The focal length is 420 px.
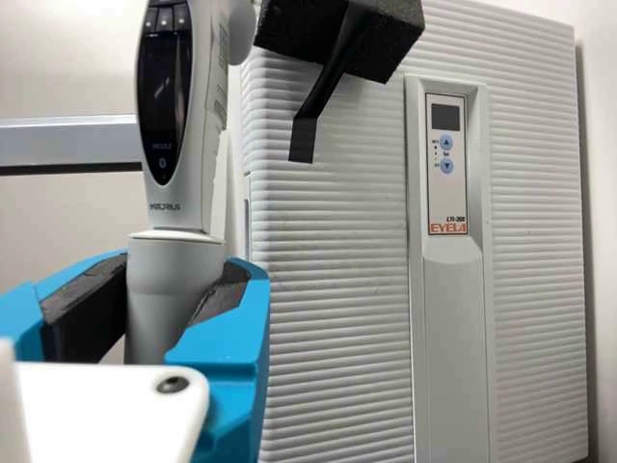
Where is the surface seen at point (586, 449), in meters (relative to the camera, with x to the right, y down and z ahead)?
(0.253, 0.197, 0.385)

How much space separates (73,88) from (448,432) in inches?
39.92

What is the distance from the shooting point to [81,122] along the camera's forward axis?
0.37 metres

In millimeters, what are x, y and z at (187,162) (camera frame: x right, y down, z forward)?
(-32, -19, 112)

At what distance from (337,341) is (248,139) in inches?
6.67

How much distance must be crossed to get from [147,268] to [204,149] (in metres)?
0.04

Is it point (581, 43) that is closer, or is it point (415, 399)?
point (415, 399)

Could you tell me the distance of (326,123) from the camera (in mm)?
321

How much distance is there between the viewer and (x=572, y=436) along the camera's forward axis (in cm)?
38.1

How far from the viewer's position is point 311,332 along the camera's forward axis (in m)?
0.32

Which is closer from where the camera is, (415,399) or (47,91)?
(415,399)

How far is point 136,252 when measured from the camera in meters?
0.11

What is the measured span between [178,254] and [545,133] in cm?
37.9

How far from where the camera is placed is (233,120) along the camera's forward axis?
1.252ft

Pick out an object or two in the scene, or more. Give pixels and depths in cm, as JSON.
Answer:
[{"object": "pipette", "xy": [184, 116], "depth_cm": 11.0}]

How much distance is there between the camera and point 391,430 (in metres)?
0.34

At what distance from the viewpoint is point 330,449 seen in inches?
12.60
